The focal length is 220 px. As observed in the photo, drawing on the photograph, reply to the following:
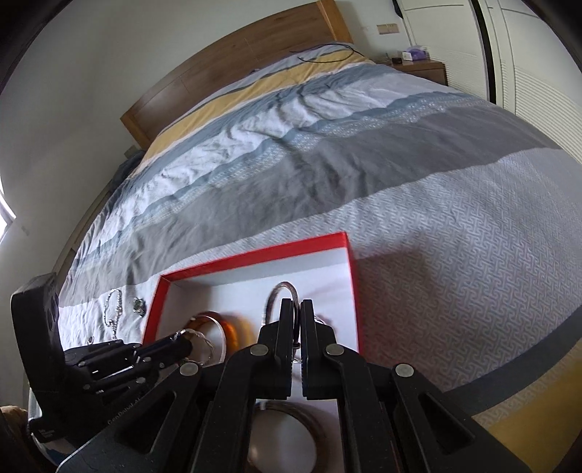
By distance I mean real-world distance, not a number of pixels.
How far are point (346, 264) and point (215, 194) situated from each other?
27.7 centimetres

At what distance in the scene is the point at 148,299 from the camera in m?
0.269

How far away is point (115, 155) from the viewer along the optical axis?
1462mm

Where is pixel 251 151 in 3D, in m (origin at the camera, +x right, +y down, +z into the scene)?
(-0.088, -0.192, 0.412)

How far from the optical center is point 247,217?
10.53 inches

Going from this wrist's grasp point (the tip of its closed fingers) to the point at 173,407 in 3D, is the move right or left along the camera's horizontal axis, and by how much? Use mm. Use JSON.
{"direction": "left", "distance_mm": 38}

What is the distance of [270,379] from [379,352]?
8.8 centimetres

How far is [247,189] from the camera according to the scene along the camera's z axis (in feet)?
1.029

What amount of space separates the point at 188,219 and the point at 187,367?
0.326m

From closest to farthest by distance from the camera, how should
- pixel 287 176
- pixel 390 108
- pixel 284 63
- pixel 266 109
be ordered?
pixel 287 176 < pixel 390 108 < pixel 266 109 < pixel 284 63

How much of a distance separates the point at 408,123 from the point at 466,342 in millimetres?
308

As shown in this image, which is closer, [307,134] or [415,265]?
[415,265]

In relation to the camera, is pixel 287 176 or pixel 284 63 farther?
pixel 284 63

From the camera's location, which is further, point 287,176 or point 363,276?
point 287,176

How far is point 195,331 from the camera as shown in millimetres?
186

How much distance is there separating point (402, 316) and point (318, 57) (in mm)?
1283

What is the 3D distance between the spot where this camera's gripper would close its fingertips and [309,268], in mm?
58

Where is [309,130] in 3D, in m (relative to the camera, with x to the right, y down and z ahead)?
(0.023, -0.212, 0.363)

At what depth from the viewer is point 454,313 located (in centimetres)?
11.7

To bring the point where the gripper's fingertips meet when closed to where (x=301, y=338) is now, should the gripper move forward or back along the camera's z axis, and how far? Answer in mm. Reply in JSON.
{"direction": "back", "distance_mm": 38}

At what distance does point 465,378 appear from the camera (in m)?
0.089

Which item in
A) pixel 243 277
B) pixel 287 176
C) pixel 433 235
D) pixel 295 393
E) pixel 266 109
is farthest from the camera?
pixel 266 109

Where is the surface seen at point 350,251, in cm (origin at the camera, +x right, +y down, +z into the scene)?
(3.7, 0.2, 15.0)

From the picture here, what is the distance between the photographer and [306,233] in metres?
0.214

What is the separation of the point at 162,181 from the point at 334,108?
57.0 cm

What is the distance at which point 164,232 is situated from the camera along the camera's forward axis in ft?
1.191

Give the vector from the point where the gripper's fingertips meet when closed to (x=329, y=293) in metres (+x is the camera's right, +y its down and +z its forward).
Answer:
(0.024, -0.002, 0.038)
